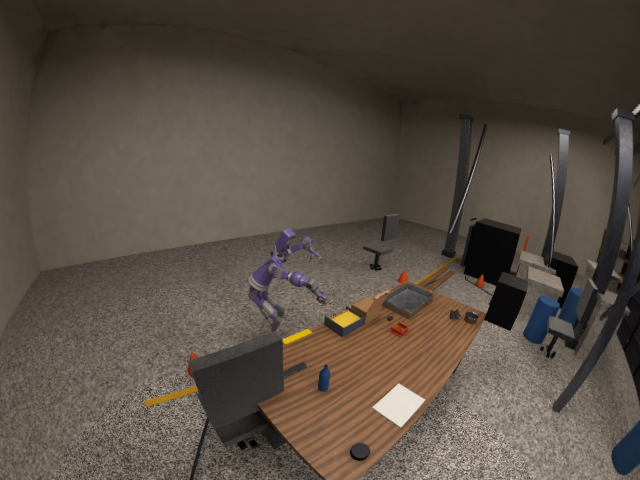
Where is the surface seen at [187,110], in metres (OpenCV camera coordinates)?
(-3.306, -3.231, 4.853)

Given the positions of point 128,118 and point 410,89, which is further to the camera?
point 410,89

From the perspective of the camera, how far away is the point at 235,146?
19.797ft

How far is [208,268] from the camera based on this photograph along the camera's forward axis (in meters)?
4.727

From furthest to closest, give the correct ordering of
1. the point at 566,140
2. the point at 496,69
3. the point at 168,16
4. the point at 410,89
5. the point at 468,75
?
1. the point at 410,89
2. the point at 468,75
3. the point at 496,69
4. the point at 566,140
5. the point at 168,16

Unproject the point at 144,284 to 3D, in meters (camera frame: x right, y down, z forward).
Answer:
(-3.308, 0.839, 3.710)

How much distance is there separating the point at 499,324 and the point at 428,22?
20.060 feet

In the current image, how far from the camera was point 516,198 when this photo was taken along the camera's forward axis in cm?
726.0

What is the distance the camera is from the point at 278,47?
573.7 centimetres

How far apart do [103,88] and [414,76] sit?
9.582 m

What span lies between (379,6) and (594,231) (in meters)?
10.054

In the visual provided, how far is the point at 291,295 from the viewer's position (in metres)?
4.054

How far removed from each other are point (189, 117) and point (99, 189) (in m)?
2.846

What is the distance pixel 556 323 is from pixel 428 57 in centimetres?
739.0

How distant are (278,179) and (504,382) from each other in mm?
7280

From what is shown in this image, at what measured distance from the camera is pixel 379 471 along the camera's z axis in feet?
4.227

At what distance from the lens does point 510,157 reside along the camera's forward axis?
7.134 m

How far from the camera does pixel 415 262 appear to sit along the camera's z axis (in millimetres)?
5957

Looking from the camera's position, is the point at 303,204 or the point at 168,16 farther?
the point at 303,204

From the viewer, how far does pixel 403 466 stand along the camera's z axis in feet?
4.294

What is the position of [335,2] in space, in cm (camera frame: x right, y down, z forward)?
(33.3, -510.0, 344.5)

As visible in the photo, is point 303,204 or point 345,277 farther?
point 303,204

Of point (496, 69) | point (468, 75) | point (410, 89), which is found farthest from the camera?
point (410, 89)
